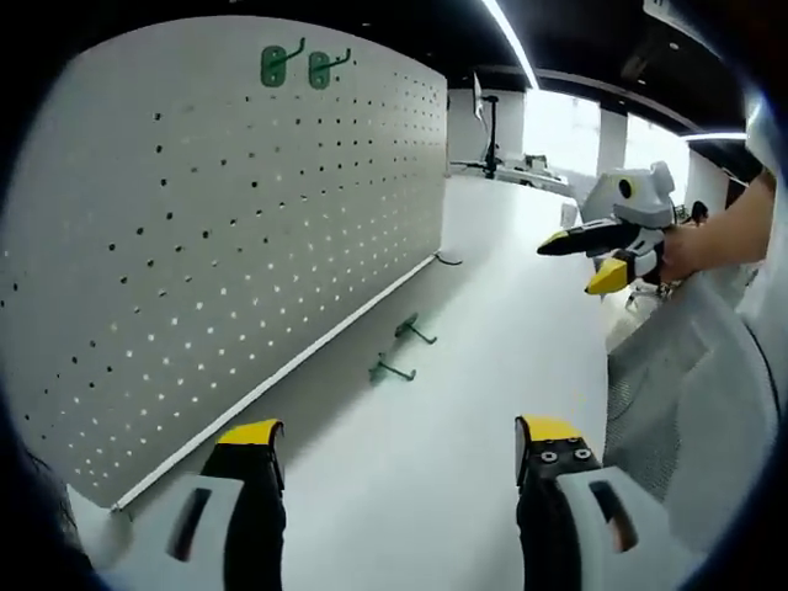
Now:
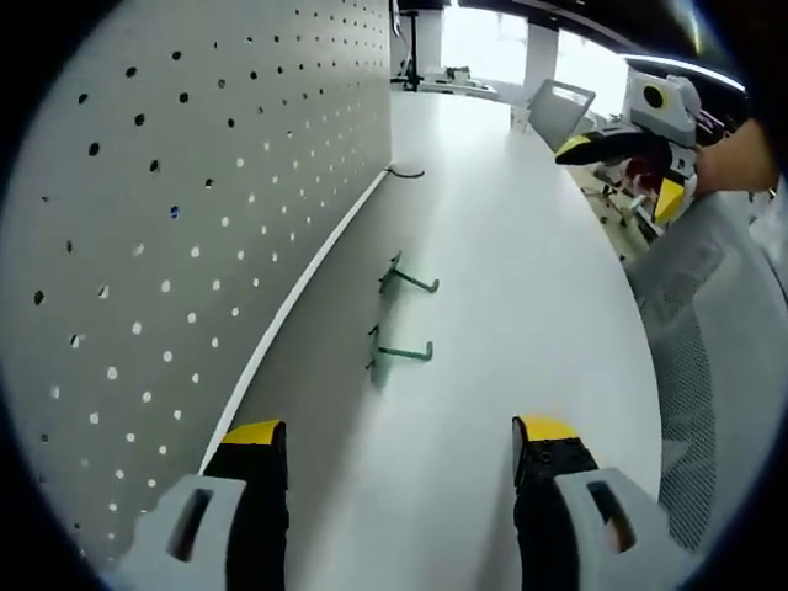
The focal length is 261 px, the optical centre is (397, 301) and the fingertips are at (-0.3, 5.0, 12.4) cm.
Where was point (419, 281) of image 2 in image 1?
[423, 335]
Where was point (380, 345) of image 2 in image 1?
[383, 363]
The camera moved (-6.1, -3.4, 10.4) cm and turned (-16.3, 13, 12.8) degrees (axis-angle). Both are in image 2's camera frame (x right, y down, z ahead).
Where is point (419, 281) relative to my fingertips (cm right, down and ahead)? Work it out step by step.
In image 1: (423, 335)
Lens distortion: small
Corrected for the turn = (423, 335) rotated by (16.3, -13, -12.8) degrees = (362, 261)
Parallax in x = 362 - 419 = -57 px
Pixels from centre = 362 - 397 = -35 px
Depth = (focal length * move right - pixels from centre * move ahead) / parallax = (261 * (-6.1) - (-35) * 10.4) / (-57) = (-1592.1 - (-364)) / (-57) = -1228.1 / (-57) = 21.5 cm
Right of the camera = (x - centre x) * depth / focal length = (419 - 397) * 21.5 / 261 = 1.8 cm
Down from the camera = (y - centre y) * depth / focal length = (281 - 301) * 21.5 / 261 = -1.6 cm
Offset = (right, down, depth) - fingertips = (1.8, -1.6, 21.5) - (-0.3, 5.0, 12.4) = (2.1, -6.6, 9.1) cm
Between the fingers? no
